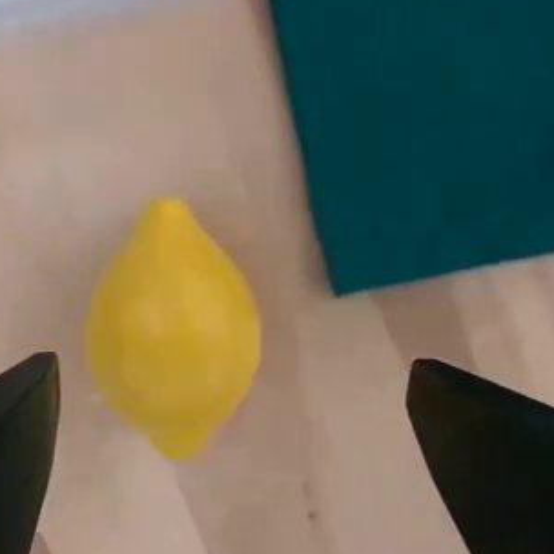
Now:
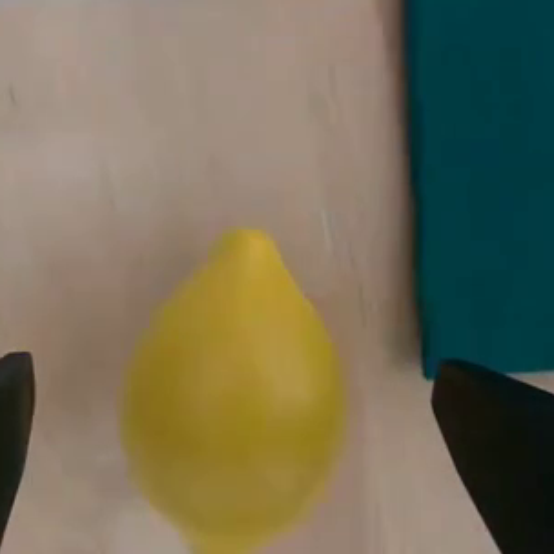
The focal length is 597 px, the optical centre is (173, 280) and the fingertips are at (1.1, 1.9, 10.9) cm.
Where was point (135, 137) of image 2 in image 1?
[79, 141]
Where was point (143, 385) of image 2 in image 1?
[99, 328]
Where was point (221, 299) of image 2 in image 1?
[146, 254]
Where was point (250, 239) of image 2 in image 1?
[165, 205]
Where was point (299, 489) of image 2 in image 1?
[229, 391]
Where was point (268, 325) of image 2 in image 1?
[182, 267]
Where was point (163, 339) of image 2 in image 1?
[109, 292]
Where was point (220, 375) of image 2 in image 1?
[154, 315]
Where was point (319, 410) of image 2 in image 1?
[239, 331]
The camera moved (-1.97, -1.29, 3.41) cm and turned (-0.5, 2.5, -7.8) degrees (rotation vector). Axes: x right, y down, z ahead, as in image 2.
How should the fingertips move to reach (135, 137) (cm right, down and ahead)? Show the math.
In image 1: (79, 141)
Lens distortion: small
Corrected for the turn = (79, 141) rotated by (0.5, -2.5, 7.8) degrees = (72, 121)
Parallax in x = 72 - 135 = -63 px
Pixels from centre = 72 - 173 = -101 px
Depth = (focal length * move right - pixels from centre * move ahead) / parallax = (597 * (-1.97) - (-101) * 3.41) / (-63) = (-1176.09 - (-344.41)) / (-63) = -831.68 / (-63) = 13.2 cm
Right of the camera = (x - centre x) * depth / focal length = (135 - 173) * 13.2 / 597 = -0.8 cm
Down from the camera = (y - centre y) * depth / focal length = (137 - 280) * 13.2 / 597 = -3.2 cm
Offset = (right, down, depth) - fingertips = (-0.8, -3.2, 13.2) - (1.1, 1.9, 10.9) = (-1.9, -5.1, 2.3) cm
Would the fingertips close on that exact spot? no
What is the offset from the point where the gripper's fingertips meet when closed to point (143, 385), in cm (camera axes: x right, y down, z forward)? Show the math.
In image 1: (99, 328)
Lens distortion: small
Corrected for the turn = (99, 328) rotated by (0.5, -2.5, 7.8) degrees = (67, 311)
Parallax in x = 67 - 143 = -76 px
Pixels from centre = 67 - 173 = -106 px
Depth = (focal length * move right - pixels from centre * move ahead) / parallax = (597 * (-1.97) - (-106) * 3.41) / (-76) = (-1176.09 - (-361.46)) / (-76) = -814.63 / (-76) = 10.7 cm
Right of the camera = (x - centre x) * depth / focal length = (143 - 173) * 10.7 / 597 = -0.5 cm
Down from the camera = (y - centre y) * depth / focal length = (385 - 280) * 10.7 / 597 = 1.9 cm
Offset = (right, down, depth) - fingertips = (-0.5, 1.9, 10.7) - (1.1, 1.9, 10.9) = (-1.6, 0.0, -0.2) cm
Would the fingertips close on that exact spot? yes
